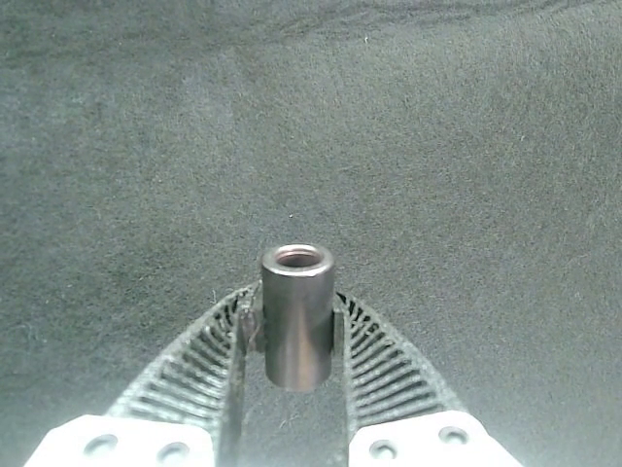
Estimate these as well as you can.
**Do you know how wide the grey metal sleeve is (centimetres)?**
1.9

**So how long's the grey metal sleeve (centimetres)?**
4.1

**Give an estimate of the distance between the tabletop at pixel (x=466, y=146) and the grey metal sleeve at pixel (x=298, y=315). Measure in centimetres.**
16.7

**between the tabletop and the grey metal sleeve which is further from camera**
tabletop

